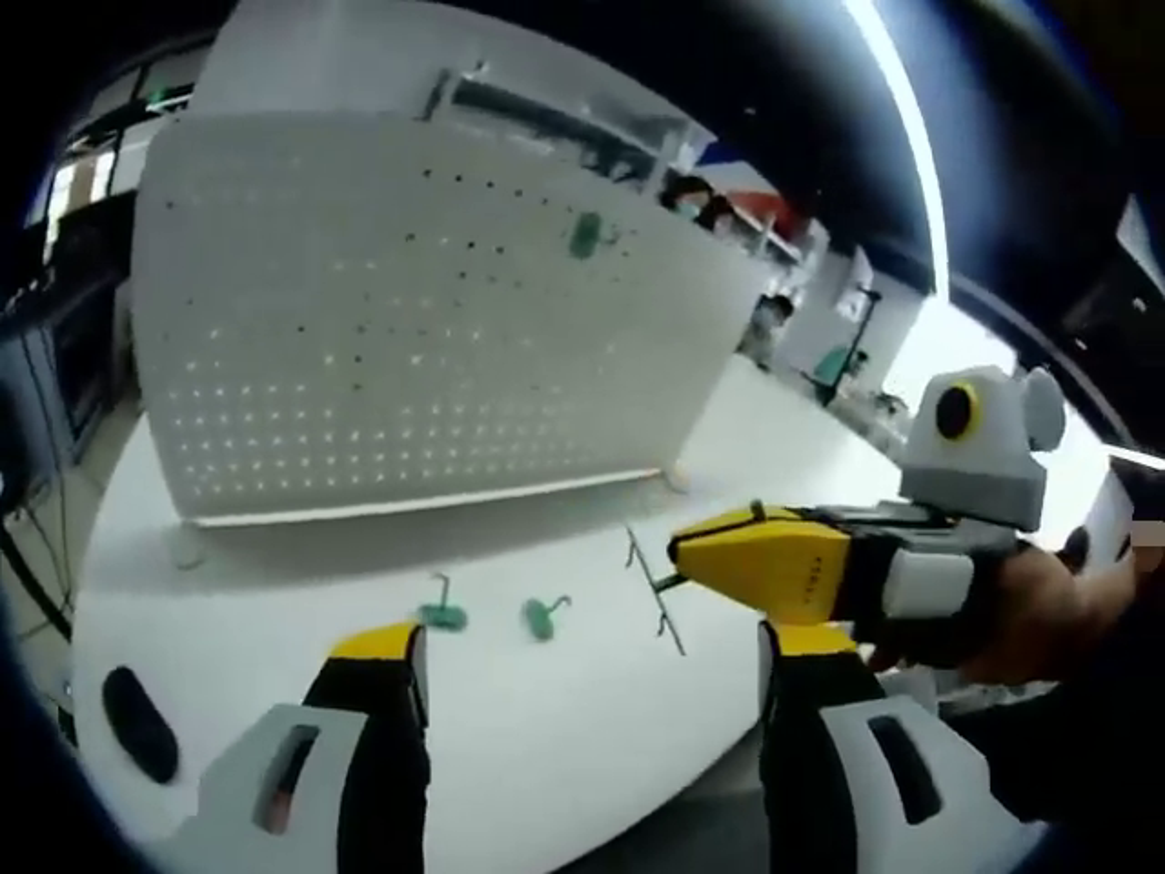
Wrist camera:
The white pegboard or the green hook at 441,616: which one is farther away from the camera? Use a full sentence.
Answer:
Depth comparison of the white pegboard and the green hook at 441,616: the farther is the green hook.
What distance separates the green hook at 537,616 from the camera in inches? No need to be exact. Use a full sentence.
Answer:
The photo places the green hook at 537,616 at a depth of 14 in.
